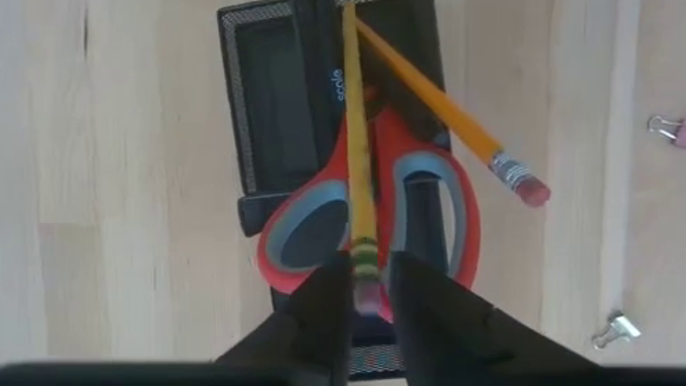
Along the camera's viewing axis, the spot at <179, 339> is 29 centimetres out.
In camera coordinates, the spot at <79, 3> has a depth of 28 centimetres.
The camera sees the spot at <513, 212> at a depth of 27 centimetres.
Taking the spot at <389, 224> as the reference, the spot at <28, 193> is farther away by 15 centimetres.
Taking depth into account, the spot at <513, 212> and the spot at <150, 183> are 23 centimetres apart.
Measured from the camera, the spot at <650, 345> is 27 centimetres away.
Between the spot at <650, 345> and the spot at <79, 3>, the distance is 41 centimetres.
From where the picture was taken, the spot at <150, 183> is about 29 centimetres away.
